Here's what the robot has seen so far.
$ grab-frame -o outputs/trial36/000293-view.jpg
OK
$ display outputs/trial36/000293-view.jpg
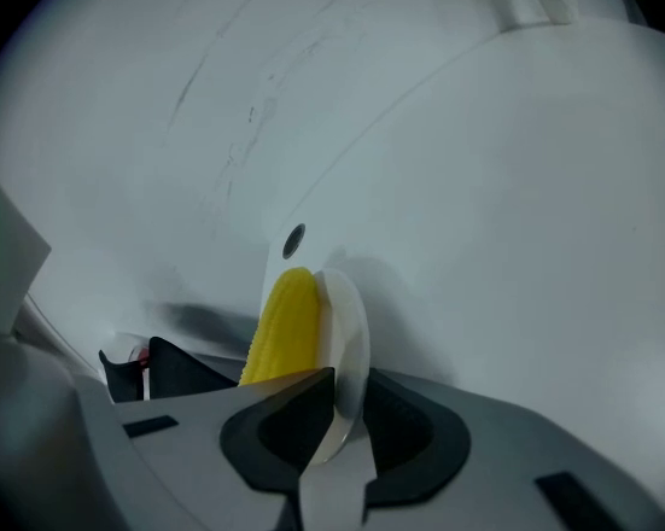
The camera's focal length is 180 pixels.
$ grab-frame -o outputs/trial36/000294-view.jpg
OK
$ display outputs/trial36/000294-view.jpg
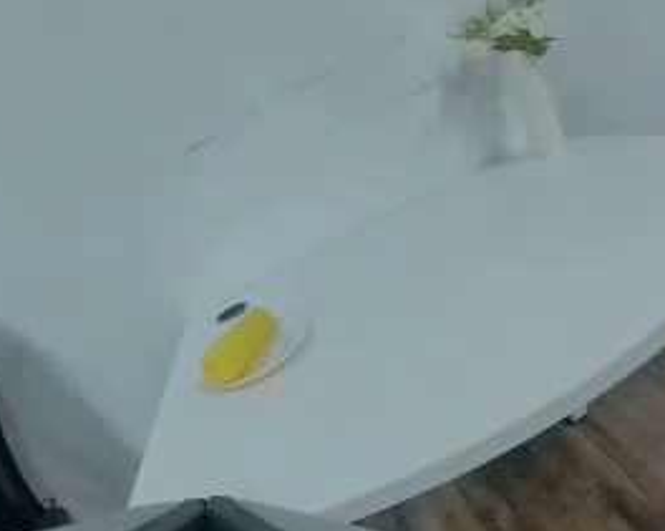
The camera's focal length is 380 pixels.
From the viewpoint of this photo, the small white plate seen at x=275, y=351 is 18.8 inches away.
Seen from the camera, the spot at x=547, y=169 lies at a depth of 27.7 inches.
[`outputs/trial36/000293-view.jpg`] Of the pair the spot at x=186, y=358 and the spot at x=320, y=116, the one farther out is the spot at x=186, y=358.
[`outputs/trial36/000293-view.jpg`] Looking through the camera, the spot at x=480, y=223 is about 3.4 inches away.
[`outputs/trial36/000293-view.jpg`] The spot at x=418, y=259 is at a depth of 4.5 inches.
